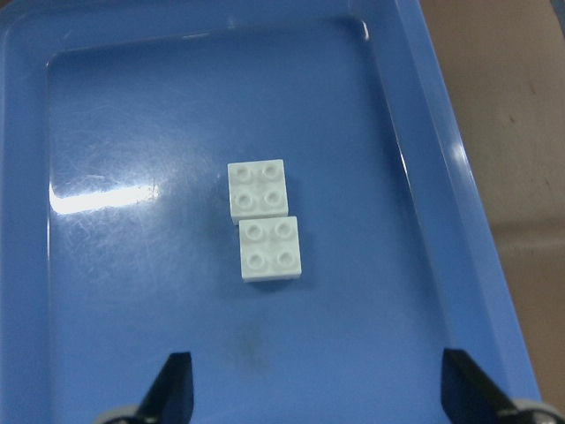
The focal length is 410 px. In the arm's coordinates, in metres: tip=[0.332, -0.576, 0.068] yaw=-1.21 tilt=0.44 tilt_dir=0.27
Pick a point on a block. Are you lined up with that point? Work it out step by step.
Block: at (269, 247)
Going straight down, the gripper lands at: (302, 357)
Gap right in the picture: about -0.017 m
Gap up in the picture: about 0.057 m
Picture right, in the arm's axes = (cos(yaw), sin(yaw)) = (cos(-1.21), sin(-1.21)) = (0.353, -0.936)
Picture up, in the arm's axes = (-sin(yaw), cos(yaw)) = (0.936, 0.353)
Move = gap right * picture right + gap up * picture up = -0.017 * (0.353, -0.936) + 0.057 * (0.936, 0.353) = (0.047, 0.036) m
Goal = tip + move = (0.332, -0.576) + (0.047, 0.036) = (0.379, -0.540) m
Distance to move = sqrt(0.047^2 + 0.036^2) = 0.059 m
Lined up (within 0.02 m)? 0.059 >= 0.02, so no
